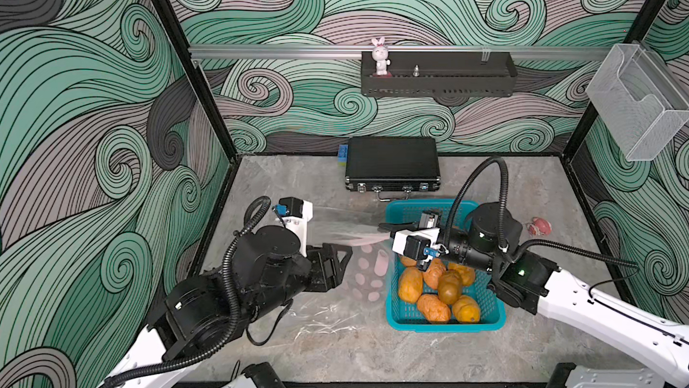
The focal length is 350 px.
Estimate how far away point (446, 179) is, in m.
1.165
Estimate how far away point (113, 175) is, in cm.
73.6
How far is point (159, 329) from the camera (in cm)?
39.5
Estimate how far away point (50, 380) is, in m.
0.595
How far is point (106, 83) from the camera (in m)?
0.713
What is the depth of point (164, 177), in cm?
90.4
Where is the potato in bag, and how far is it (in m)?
(449, 287), 0.828 m
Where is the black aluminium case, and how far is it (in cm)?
(367, 157), 116.6 cm
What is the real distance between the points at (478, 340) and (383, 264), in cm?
32.0
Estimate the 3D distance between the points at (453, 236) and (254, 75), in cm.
80.1
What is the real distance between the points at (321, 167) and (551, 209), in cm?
75.4
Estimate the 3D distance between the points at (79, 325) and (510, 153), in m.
1.253
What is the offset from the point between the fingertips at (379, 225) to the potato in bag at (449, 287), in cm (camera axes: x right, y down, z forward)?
16.2, 17.0, 20.0
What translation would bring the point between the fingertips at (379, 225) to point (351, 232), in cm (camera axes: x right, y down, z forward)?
-4.8, 1.3, 0.1
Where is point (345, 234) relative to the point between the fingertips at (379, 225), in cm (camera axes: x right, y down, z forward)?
-5.9, 1.6, -0.2
